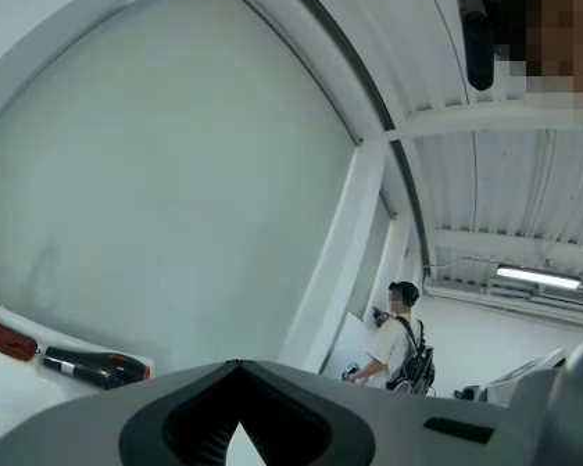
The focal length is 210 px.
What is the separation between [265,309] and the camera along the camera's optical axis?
1012 mm

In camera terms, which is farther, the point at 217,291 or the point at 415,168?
the point at 415,168

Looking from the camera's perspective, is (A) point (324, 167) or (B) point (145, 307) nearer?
(B) point (145, 307)

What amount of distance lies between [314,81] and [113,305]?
1759mm

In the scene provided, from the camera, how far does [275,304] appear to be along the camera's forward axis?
1066mm

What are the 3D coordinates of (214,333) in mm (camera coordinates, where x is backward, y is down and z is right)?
(-779, 428, -313)

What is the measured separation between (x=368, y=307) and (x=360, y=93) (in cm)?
184.2

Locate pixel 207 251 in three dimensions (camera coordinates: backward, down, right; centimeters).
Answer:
(-76.7, 6.9, -32.3)

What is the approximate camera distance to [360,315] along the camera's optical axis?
1929 millimetres

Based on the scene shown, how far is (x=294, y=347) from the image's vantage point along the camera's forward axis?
43.45 inches

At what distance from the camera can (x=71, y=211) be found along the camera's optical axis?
15.92 inches

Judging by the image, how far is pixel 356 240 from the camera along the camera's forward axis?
1383mm

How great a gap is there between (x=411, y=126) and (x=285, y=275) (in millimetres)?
1589

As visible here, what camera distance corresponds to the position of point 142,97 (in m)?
0.568

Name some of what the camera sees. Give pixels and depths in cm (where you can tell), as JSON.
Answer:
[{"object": "hair dryer", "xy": [97, 366], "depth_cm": 26.2}, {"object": "person", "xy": [399, 332]}]

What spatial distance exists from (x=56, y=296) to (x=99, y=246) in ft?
0.691

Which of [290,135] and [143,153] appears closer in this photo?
[143,153]

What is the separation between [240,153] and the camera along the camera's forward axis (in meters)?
0.899
